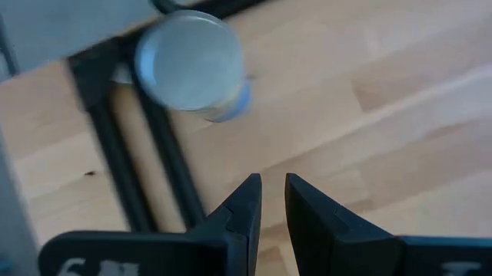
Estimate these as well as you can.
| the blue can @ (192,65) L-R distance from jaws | Left: 2 inches. |
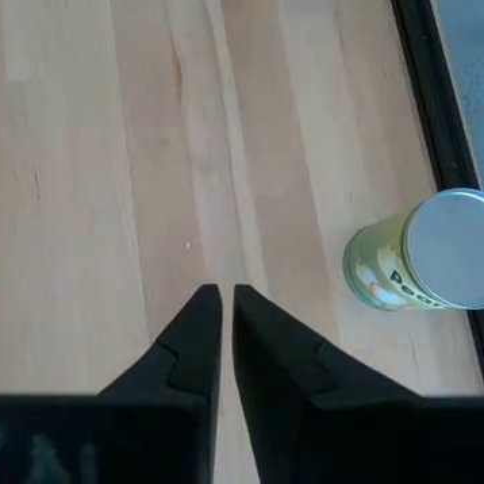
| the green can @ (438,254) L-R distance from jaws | Right: 5 inches. |
